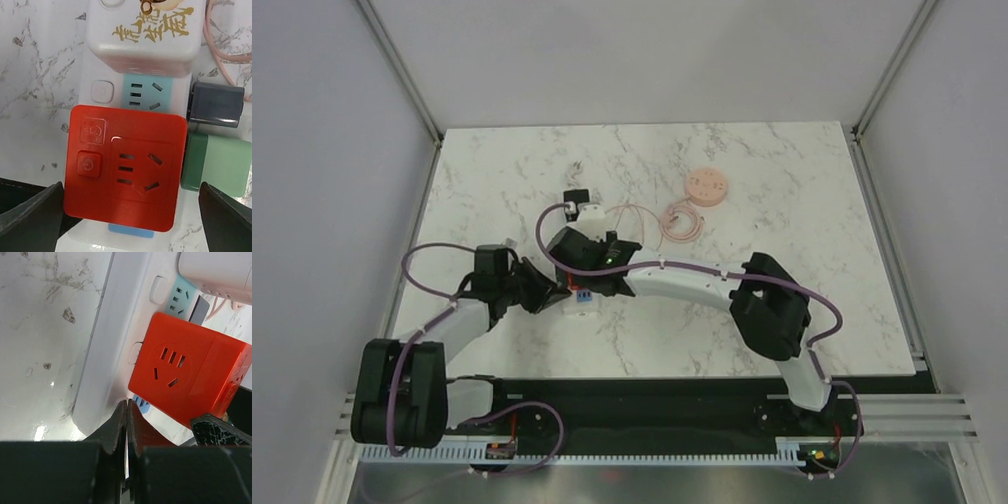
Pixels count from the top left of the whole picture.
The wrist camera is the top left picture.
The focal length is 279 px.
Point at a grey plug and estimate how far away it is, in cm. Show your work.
Location: (215, 103)
Edges: (188, 101), (243, 108)
Span in pixels = sqrt((243 - 188)**2 + (108 - 101)**2) = 55 px
Physical span ~ 3.6 cm
Depth = focal length * physical span / span in pixels = 279 * 3.6 / 55 = 18.3 cm
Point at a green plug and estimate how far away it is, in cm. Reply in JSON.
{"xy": [218, 165], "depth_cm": 19.0}
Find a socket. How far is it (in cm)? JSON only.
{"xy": [137, 242], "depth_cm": 20.3}
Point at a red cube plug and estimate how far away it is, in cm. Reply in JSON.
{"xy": [124, 168], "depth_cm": 13.9}
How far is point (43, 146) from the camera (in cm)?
24.1
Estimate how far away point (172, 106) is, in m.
0.189
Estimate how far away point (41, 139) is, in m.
0.241
